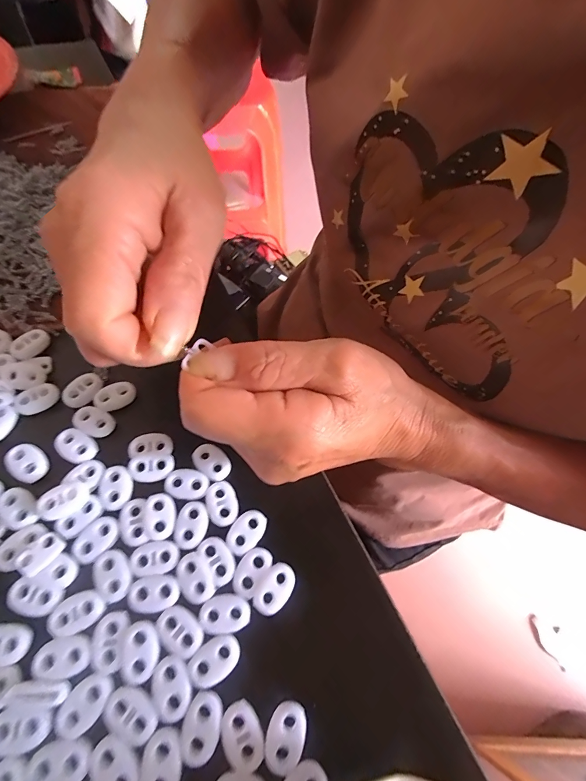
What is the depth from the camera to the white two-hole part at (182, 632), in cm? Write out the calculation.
Opposite edges: (160, 615), (199, 648)
True size across the view ≈ 2.3 cm
Size in the image = sqrt((199 - 160)^2 + (648 - 615)^2) = 51 px
Focal length ≈ 370 px
Distance = focal length * true size / size in the image = 370 * 2.3 / 51 = 16.7 cm
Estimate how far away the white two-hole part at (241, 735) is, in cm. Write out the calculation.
Opposite edges: (241, 700), (239, 780)
True size across the view ≈ 3.3 cm
Size in the image = sqrt((241 - 239)^2 + (780 - 700)^2) = 80 px
Distance = focal length * true size / size in the image = 370 * 3.3 / 80 = 15.3 cm
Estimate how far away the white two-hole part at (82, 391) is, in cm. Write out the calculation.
Opposite edges: (66, 405), (99, 376)
True size across the view ≈ 2.6 cm
Size in the image = sqrt((99 - 66)^2 + (405 - 376)^2) = 44 px
Distance = focal length * true size / size in the image = 370 * 2.6 / 44 = 21.9 cm
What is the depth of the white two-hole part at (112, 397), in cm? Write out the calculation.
Opposite edges: (93, 405), (136, 388)
True size across the view ≈ 2.6 cm
Size in the image = sqrt((136 - 93)^2 + (405 - 388)^2) = 46 px
Distance = focal length * true size / size in the image = 370 * 2.6 / 46 = 20.9 cm
